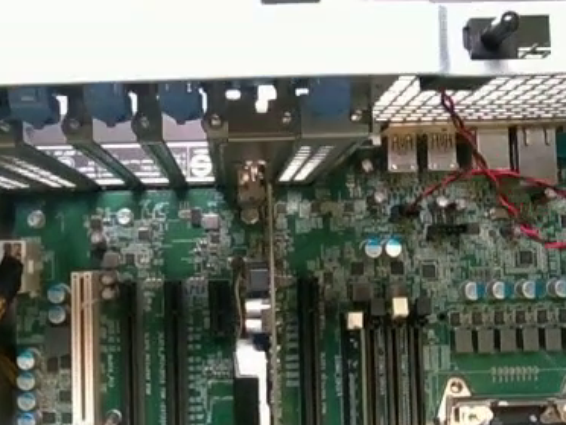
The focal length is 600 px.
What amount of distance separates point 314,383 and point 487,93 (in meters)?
0.14

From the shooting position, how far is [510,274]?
11.38 inches

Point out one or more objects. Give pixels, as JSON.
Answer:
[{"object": "red-and-black wire", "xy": [518, 195]}]

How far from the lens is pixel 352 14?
13.5cm

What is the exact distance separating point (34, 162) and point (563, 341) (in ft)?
0.80

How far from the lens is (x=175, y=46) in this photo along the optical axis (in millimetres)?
133

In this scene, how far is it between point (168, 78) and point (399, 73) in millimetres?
52

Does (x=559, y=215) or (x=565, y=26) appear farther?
(x=559, y=215)

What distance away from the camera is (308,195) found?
28.4 centimetres

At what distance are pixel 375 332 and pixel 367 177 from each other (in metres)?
0.07

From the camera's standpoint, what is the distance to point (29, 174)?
224 mm

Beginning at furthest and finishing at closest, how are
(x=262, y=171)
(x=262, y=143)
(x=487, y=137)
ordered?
(x=487, y=137) → (x=262, y=171) → (x=262, y=143)

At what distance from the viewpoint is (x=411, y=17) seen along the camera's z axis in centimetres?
13.6

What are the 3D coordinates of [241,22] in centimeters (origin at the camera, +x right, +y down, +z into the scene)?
(-0.9, -4.2, 13.4)

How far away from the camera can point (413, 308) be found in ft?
0.89

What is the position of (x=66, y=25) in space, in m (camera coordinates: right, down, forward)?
(-0.048, -0.042, 0.130)

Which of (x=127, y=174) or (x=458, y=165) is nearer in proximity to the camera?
(x=127, y=174)

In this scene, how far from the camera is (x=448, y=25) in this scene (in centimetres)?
13.8
